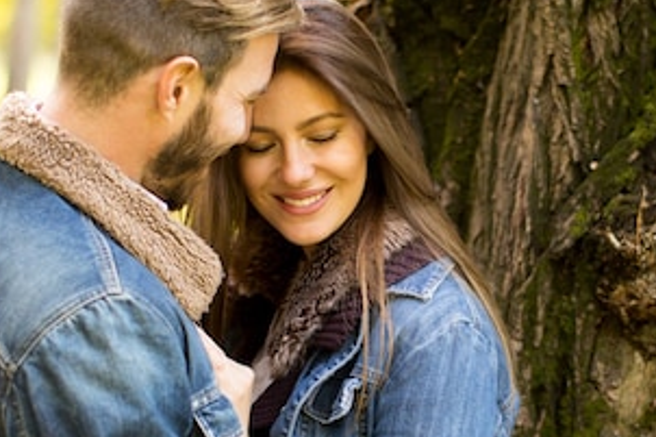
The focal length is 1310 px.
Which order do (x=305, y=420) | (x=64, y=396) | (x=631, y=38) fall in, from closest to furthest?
(x=64, y=396)
(x=305, y=420)
(x=631, y=38)

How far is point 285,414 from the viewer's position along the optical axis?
254 cm

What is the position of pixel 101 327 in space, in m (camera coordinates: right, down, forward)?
(-0.35, 0.17, 2.03)

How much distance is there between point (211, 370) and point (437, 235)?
66 centimetres

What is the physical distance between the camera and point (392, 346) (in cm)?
239

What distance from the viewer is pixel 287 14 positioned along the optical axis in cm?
240

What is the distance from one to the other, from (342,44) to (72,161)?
2.26ft

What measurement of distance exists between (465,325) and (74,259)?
747 millimetres

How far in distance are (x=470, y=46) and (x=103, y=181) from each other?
137 cm

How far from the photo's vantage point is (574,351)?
9.72ft

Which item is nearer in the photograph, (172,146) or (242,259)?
(172,146)

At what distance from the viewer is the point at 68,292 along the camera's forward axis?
205 cm

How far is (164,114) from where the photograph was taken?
224 centimetres

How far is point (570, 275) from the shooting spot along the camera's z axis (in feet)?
9.70

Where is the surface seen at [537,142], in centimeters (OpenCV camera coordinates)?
(49, -18, 302)

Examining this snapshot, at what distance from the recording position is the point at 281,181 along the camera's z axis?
2.65 m

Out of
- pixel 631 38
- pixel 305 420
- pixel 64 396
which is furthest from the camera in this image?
pixel 631 38

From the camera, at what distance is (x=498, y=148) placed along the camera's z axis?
3.12m

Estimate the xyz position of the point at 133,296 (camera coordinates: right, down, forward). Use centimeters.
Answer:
(-30, 12, 208)

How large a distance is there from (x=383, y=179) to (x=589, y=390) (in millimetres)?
705

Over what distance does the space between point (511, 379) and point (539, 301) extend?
1.40 feet

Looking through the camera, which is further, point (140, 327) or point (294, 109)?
point (294, 109)

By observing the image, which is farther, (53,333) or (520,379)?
(520,379)
